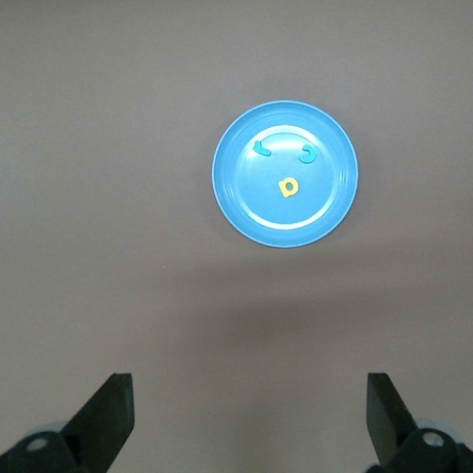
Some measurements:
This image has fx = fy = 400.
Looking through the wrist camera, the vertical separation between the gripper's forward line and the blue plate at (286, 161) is 12.6 cm up.
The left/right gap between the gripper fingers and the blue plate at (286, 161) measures 2.3 cm to the right.
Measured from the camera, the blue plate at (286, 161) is 55.4 cm away.
